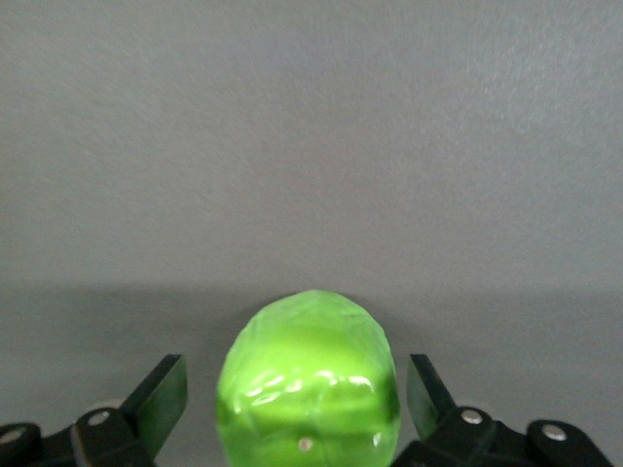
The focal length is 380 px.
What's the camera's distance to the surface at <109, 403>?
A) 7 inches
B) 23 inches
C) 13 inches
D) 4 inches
A
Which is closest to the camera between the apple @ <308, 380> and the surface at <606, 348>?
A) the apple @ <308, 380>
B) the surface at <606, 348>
A
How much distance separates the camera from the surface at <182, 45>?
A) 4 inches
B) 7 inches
B
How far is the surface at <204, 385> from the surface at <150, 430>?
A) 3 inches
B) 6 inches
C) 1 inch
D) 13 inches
A
